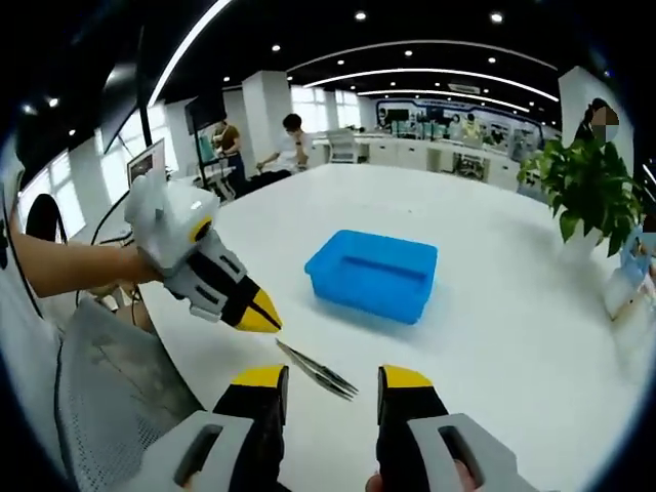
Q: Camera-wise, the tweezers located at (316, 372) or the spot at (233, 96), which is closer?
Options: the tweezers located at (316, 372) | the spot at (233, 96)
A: the tweezers located at (316, 372)
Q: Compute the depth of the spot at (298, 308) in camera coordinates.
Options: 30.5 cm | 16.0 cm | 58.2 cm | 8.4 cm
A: 30.5 cm
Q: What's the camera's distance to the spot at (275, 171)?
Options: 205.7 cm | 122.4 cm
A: 205.7 cm
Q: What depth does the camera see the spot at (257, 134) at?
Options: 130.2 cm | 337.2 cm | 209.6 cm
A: 337.2 cm
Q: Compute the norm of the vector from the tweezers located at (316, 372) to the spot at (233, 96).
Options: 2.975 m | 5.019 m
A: 5.019 m
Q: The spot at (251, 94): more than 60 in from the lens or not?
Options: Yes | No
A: Yes
